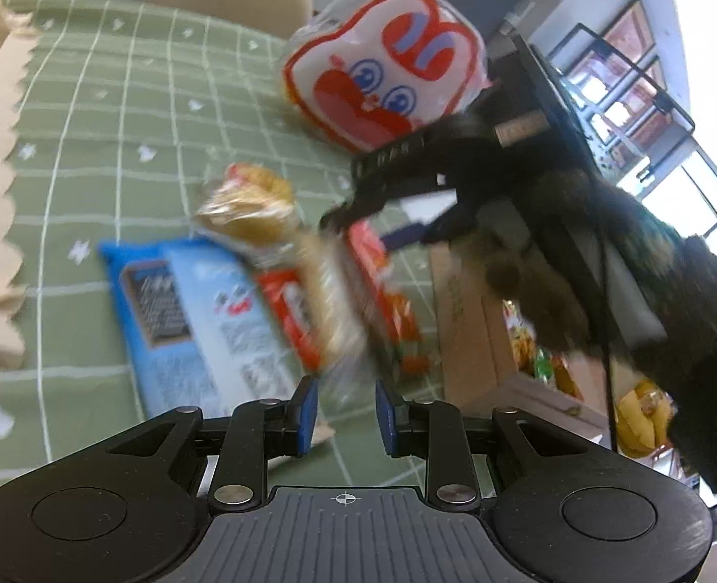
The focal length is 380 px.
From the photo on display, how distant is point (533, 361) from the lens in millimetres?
369

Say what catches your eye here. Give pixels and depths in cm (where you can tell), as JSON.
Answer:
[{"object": "dark furry sleeve", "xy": [646, 274]}, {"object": "clear-wrapped bread packet", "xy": [262, 208]}, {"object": "green checked tablecloth", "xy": [106, 127], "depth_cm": 23.4}, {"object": "cardboard box", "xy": [469, 314], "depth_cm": 29.4}, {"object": "blue packet", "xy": [192, 309], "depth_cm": 18.3}]

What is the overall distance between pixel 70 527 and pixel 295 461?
15.2cm

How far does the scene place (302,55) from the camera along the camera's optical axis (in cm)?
34.1

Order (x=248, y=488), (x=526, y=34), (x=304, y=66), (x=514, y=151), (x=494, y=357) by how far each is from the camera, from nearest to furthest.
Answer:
1. (x=248, y=488)
2. (x=514, y=151)
3. (x=494, y=357)
4. (x=304, y=66)
5. (x=526, y=34)

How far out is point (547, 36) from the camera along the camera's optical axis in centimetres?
176.0

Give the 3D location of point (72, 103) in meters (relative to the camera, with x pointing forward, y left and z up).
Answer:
(0.224, 0.243, 0.163)

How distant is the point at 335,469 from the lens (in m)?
0.193

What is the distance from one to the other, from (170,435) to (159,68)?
0.410m

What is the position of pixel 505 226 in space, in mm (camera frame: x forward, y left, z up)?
(194, -81, 36)

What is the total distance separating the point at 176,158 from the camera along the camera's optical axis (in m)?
0.261

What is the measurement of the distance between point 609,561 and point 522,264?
16.2 cm

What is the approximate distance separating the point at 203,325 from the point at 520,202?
177 millimetres

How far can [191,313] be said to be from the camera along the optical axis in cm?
18.1

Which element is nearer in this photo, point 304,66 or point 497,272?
point 497,272

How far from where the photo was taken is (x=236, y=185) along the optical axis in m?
0.227

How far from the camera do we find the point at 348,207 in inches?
9.23

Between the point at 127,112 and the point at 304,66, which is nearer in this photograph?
the point at 127,112
